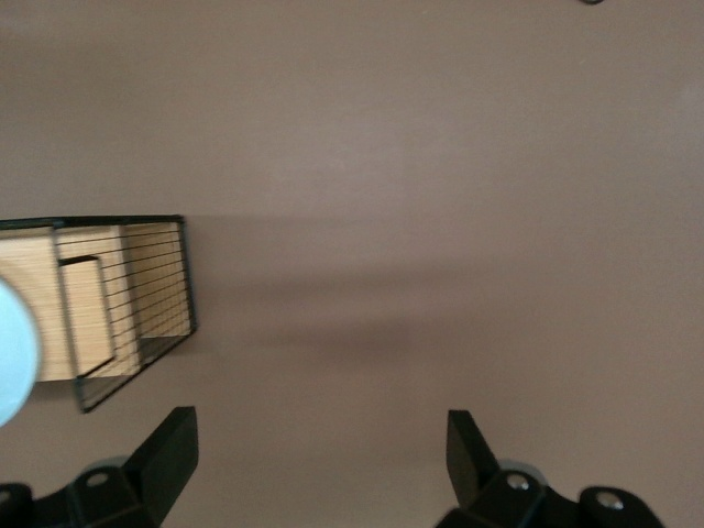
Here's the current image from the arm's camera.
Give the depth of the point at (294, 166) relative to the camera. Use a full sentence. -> Seen from the camera, the point at (294, 166) lies at a depth of 56.3 cm.
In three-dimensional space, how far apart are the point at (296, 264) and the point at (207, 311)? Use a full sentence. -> The segment joining the point at (296, 264) and the point at (207, 311) has a length of 14.1 cm.
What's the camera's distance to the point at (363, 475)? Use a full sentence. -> The point at (363, 475) is at a depth of 61.0 cm.
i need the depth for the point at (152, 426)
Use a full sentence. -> The z-distance from the camera to the point at (152, 426) is 60.4 cm.
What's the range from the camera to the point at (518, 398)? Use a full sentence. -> The z-distance from the camera to the point at (518, 398) is 59.4 cm.
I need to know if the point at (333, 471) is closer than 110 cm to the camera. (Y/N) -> Y.
